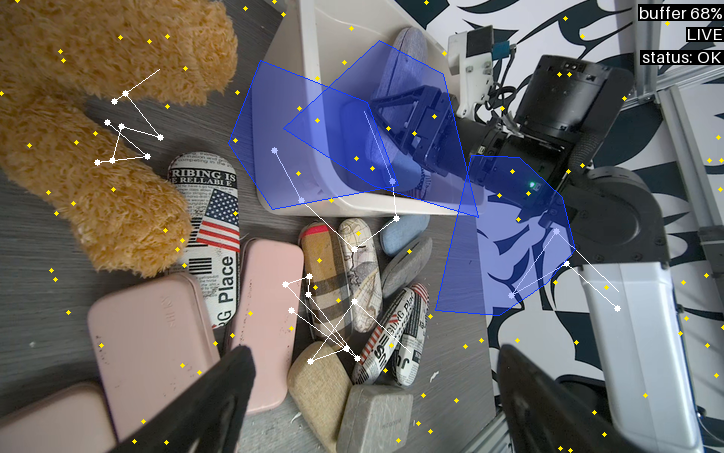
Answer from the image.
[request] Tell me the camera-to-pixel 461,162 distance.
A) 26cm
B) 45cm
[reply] A) 26cm
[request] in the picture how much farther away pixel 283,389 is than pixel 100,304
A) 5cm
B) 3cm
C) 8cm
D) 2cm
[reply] C) 8cm
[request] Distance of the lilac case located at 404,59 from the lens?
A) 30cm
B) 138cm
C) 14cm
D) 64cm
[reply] A) 30cm
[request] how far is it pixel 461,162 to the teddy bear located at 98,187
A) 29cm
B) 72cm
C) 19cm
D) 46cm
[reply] A) 29cm
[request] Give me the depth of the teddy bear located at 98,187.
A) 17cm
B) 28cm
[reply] A) 17cm
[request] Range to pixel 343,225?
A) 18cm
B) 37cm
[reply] B) 37cm
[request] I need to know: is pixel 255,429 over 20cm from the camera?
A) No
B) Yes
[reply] B) Yes
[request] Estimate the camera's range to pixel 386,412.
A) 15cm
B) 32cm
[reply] B) 32cm
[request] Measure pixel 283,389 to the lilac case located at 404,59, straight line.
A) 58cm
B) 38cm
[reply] B) 38cm
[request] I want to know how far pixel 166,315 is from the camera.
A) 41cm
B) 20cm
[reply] B) 20cm
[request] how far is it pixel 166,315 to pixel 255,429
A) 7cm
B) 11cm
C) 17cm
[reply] C) 17cm
